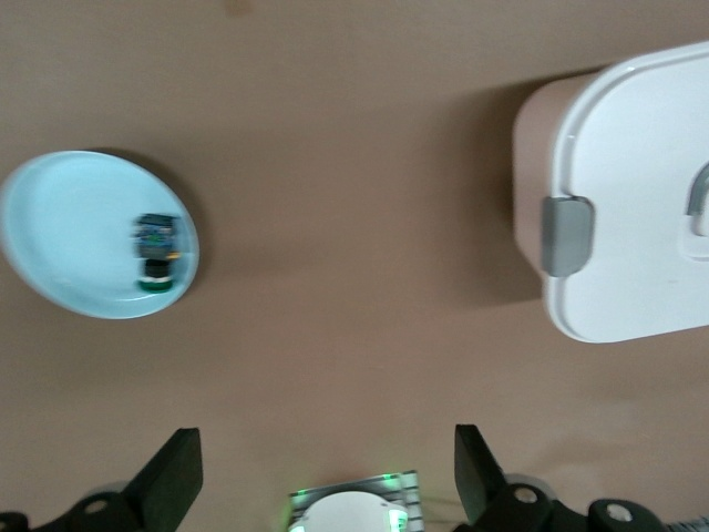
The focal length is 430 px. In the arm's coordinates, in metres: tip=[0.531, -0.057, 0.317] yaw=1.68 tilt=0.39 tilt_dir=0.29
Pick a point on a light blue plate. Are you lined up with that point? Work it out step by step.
Light blue plate: at (72, 204)
Going straight down, the gripper lands at: (323, 190)
Offset right in the image ≈ -0.257 m
Offset up in the image ≈ -0.003 m
Image right, in the arm's axes = (cos(yaw), sin(yaw)) = (cos(1.68), sin(1.68)) = (-0.109, 0.994)
Image up, in the arm's axes = (-sin(yaw), cos(yaw)) = (-0.994, -0.109)
Move = offset right × image right + offset up × image up = -0.257 × (-0.109, 0.994) + (-0.003) × (-0.994, -0.109) = (0.031, -0.255) m
Goal = tip + move = (0.531, -0.057) + (0.031, -0.255) = (0.562, -0.312) m
Length of the move = √(0.031² + (-0.255)²) = 0.257 m
Lined up (within 0.02 m)? 0.257 ≥ 0.02, so no
